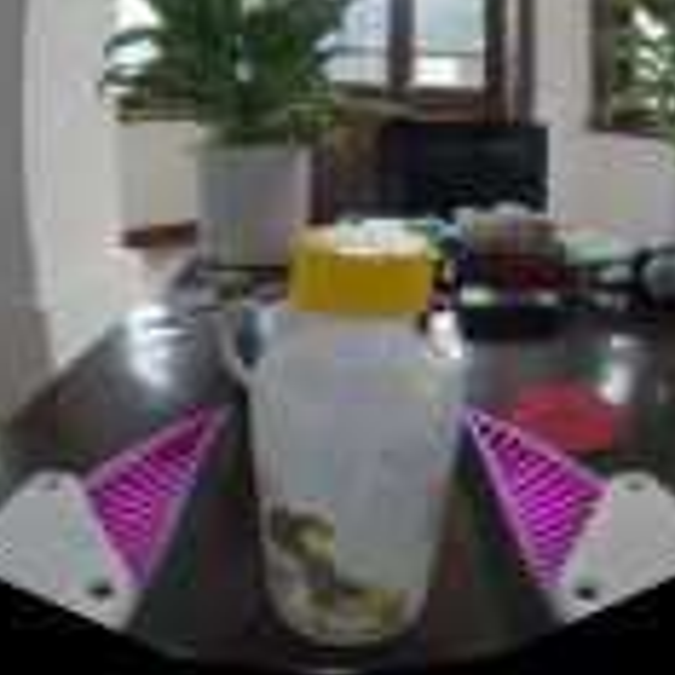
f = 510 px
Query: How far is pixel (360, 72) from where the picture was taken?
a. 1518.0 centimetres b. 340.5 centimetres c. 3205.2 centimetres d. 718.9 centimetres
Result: b
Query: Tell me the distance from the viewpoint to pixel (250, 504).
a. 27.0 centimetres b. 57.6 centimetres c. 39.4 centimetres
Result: a
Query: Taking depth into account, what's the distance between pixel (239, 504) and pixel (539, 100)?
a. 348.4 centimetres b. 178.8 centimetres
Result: a
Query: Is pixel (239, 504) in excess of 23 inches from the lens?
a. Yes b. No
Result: b
